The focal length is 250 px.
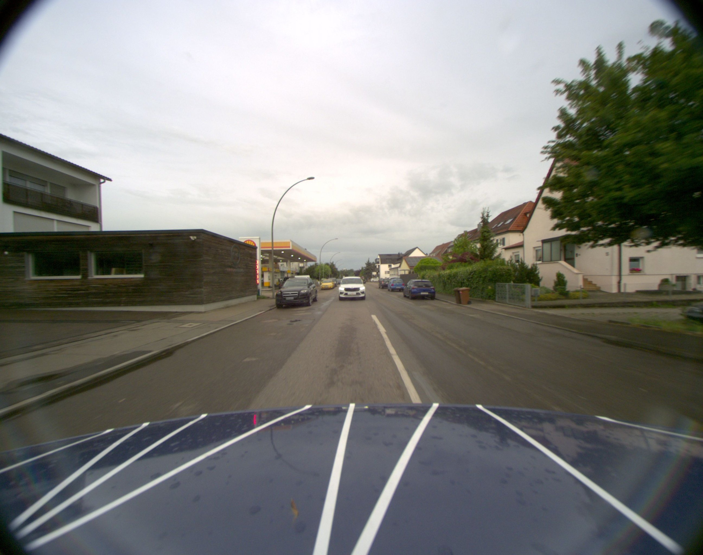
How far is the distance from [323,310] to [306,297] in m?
1.68

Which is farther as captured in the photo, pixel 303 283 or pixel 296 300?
pixel 303 283

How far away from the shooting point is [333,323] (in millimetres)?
9151

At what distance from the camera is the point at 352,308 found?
44.0ft

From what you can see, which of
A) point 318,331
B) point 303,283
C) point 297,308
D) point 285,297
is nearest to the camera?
point 318,331

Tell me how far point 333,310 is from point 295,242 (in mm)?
20112

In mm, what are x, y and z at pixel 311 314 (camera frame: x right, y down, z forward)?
(-1931, 1594, 11475)

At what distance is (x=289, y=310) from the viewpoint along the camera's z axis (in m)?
13.7

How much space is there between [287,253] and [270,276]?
170 inches

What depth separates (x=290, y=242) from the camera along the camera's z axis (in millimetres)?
27888

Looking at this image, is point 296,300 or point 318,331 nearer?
point 318,331

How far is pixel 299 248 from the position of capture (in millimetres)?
32212

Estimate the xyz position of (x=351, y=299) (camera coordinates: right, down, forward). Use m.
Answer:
(-0.06, 1.46, 18.31)

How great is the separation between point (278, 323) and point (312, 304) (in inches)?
195

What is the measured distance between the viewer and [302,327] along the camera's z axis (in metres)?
8.83

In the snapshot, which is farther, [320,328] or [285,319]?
[285,319]

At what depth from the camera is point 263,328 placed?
8486 millimetres

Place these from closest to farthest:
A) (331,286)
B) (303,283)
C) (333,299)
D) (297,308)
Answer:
(297,308)
(303,283)
(333,299)
(331,286)

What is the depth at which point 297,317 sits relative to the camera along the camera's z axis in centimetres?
1085

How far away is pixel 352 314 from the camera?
11205 mm

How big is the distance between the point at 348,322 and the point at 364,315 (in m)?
1.53

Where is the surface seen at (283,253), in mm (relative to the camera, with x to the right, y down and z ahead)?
(-9805, -3742, 35090)

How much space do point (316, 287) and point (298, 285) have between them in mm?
1236
